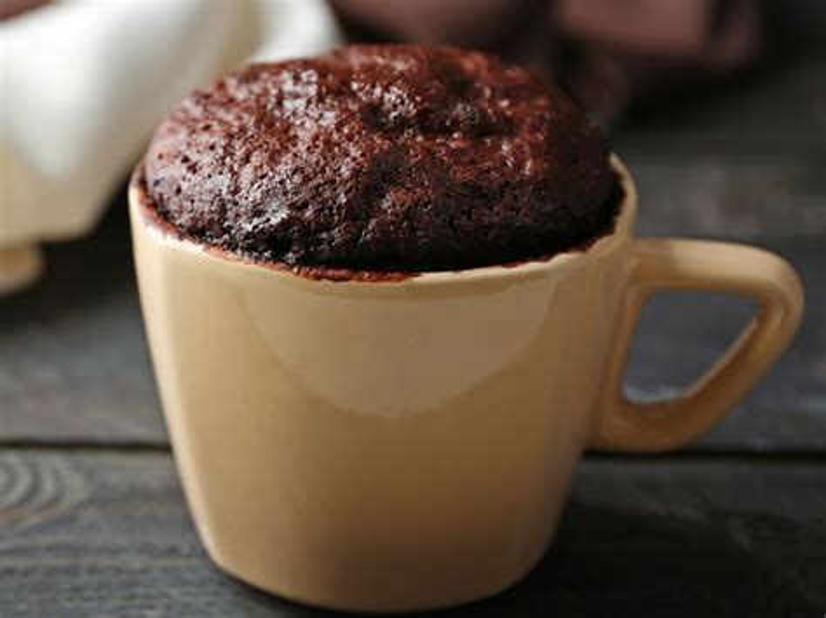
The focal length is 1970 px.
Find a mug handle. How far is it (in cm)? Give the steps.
Location: (727, 368)
Opposite edges: (624, 450), (757, 249)
Size in the image = sqrt((757 - 624)^2 + (450 - 249)^2) = 241 px
Real size: about 4.4 cm
Depth = focal length * real size / size in the image = 1970 * 4.4 / 241 = 36.0 cm
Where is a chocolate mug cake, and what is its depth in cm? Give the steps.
Location: (382, 164)
Opposite edges: (145, 161), (609, 167)
Size in the image = sqrt((609 - 145)^2 + (167 - 161)^2) = 464 px
Real size: about 7.9 cm
Depth = focal length * real size / size in the image = 1970 * 7.9 / 464 = 33.5 cm
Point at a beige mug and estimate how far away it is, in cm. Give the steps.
Location: (419, 404)
Opposite edges: (178, 446), (790, 336)
Size in the image = sqrt((790 - 178)^2 + (446 - 336)^2) = 622 px
Real size: about 10.8 cm
Depth = focal length * real size / size in the image = 1970 * 10.8 / 622 = 34.2 cm
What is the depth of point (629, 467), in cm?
40.6
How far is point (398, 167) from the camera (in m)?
0.33
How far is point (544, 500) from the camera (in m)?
0.36
